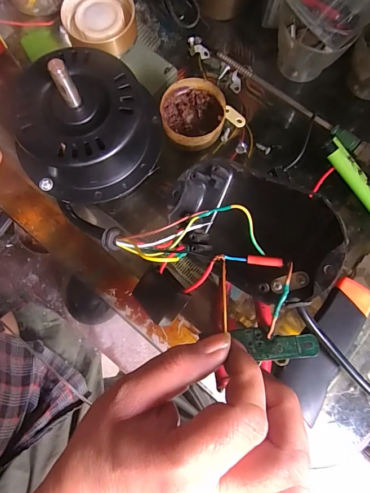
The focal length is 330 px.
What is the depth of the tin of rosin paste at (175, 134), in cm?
28.1
